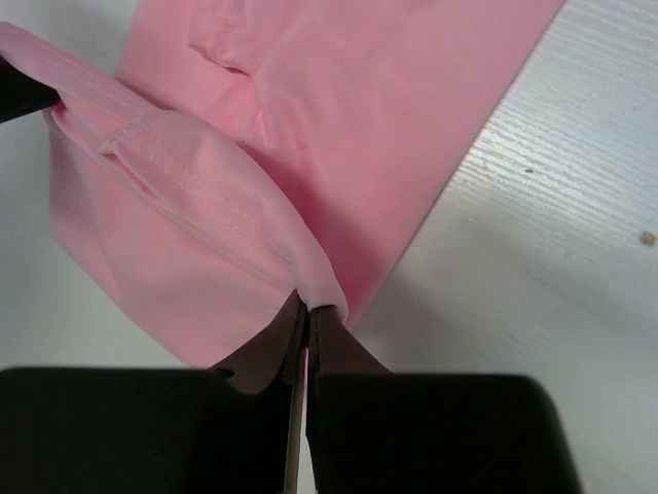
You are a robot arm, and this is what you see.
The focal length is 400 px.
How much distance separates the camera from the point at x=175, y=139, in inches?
6.4 inches.
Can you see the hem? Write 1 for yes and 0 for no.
1
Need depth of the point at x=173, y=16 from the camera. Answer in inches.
9.3 inches.
